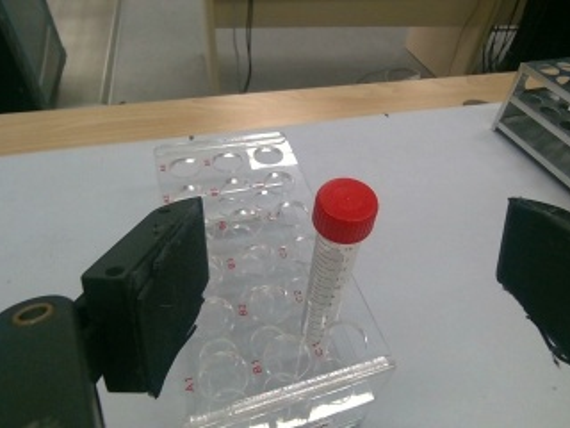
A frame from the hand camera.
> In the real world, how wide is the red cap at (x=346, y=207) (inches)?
0.7 inches
